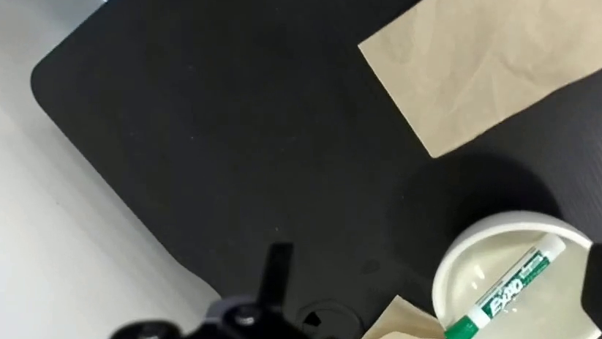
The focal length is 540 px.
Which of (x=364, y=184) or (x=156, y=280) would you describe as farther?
(x=156, y=280)

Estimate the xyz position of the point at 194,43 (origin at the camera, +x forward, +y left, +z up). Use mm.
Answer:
(422, 80, 95)

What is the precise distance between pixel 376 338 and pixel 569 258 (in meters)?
0.189

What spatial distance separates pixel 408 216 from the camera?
1.442ft

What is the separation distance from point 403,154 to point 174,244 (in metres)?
0.229

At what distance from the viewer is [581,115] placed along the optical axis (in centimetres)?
37.6

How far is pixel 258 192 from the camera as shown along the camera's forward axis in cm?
46.2

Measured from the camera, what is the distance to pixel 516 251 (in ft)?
1.389

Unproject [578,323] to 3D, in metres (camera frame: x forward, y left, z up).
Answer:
(0.394, -0.213, -0.119)

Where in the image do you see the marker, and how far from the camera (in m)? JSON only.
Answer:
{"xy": [511, 289], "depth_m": 0.384}

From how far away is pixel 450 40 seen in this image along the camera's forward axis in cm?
37.5

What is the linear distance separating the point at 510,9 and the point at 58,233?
46.8 cm

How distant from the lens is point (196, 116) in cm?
44.6

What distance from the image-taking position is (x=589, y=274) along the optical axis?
0.490 feet

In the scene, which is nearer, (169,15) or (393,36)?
(393,36)

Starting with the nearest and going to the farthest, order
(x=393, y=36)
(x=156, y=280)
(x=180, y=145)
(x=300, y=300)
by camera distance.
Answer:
(x=393, y=36) → (x=180, y=145) → (x=300, y=300) → (x=156, y=280)

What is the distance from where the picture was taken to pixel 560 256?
0.401m

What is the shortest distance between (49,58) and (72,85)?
0.091ft
